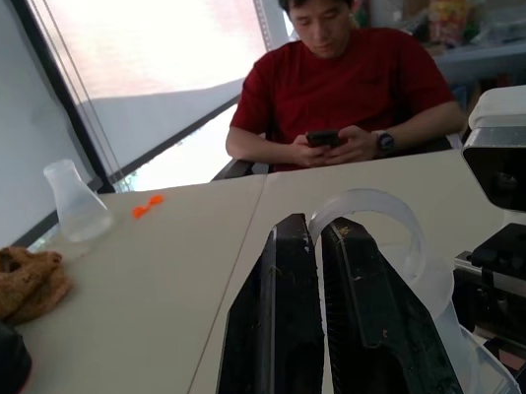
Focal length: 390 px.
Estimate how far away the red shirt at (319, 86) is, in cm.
111.1
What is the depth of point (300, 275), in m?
0.069
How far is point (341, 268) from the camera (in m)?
0.073
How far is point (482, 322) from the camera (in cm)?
16.8
